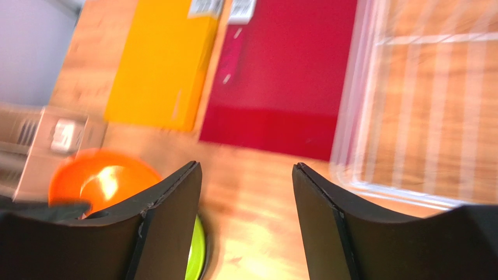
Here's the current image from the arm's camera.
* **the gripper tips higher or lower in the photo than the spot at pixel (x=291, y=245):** higher
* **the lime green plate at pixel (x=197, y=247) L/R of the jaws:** left
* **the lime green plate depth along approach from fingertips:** 2.8 centimeters
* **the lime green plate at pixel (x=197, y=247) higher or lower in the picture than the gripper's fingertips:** lower
